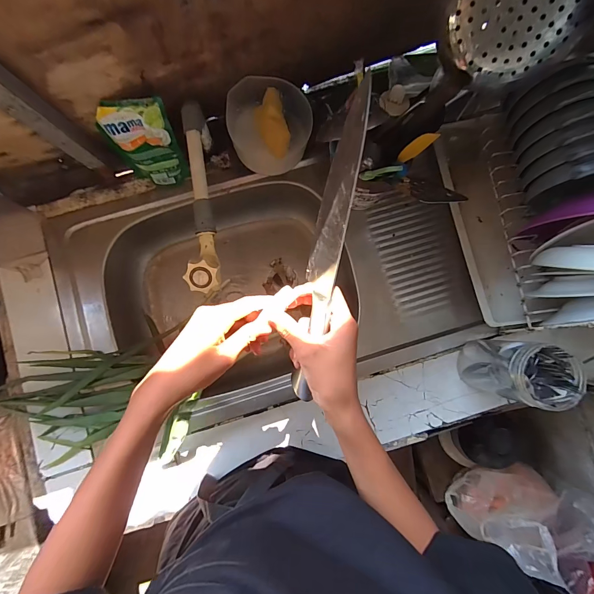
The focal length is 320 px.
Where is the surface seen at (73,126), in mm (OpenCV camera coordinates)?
(-362, -277, 522)

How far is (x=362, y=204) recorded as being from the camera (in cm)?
59.8

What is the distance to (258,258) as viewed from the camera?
2.412 ft

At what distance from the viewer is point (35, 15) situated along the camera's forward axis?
0.348 m

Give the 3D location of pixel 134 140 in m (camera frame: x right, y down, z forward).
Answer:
(-0.271, -0.260, 0.537)

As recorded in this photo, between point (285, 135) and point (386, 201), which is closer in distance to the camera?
point (285, 135)

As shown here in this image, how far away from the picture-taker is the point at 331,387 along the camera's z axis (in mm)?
317

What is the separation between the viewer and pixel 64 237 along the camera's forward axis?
0.624 meters

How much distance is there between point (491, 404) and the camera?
1.908ft

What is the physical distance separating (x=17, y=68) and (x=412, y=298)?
0.672m

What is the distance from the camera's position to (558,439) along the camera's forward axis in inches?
35.32

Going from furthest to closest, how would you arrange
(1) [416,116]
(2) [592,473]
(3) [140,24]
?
(2) [592,473] > (1) [416,116] > (3) [140,24]

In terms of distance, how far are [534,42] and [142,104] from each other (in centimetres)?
51.5

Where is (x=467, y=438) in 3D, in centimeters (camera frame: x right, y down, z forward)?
(41.6, 34.5, 78.8)

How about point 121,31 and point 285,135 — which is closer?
point 121,31

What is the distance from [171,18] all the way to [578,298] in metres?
0.684

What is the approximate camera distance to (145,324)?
2.240ft

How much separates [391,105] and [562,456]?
1.033m

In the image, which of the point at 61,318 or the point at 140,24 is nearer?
the point at 140,24

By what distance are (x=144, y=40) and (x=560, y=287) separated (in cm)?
69.2

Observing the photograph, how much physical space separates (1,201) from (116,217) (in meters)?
0.203

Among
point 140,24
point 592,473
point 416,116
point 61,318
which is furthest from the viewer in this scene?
point 592,473

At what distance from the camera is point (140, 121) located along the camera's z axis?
0.509 m
